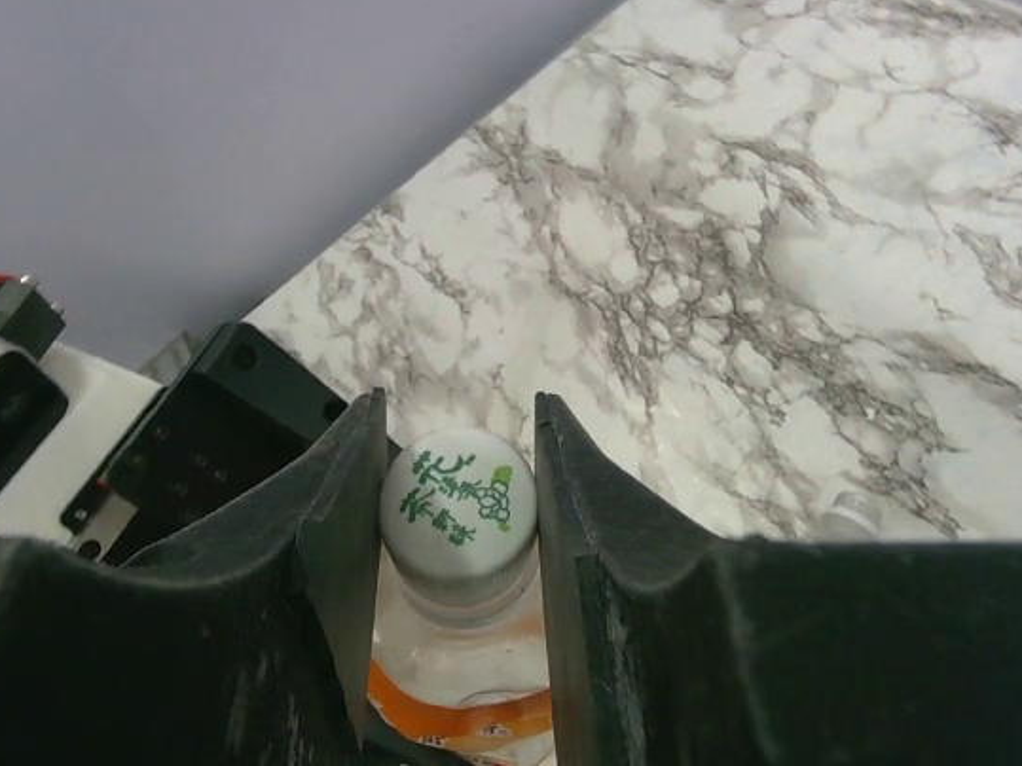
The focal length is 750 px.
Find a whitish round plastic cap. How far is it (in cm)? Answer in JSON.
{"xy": [459, 495], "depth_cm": 13.1}
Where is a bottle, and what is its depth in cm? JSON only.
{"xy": [459, 679], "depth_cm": 15.3}
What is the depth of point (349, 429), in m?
0.12
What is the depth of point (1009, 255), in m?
0.50
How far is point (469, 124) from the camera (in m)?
0.80
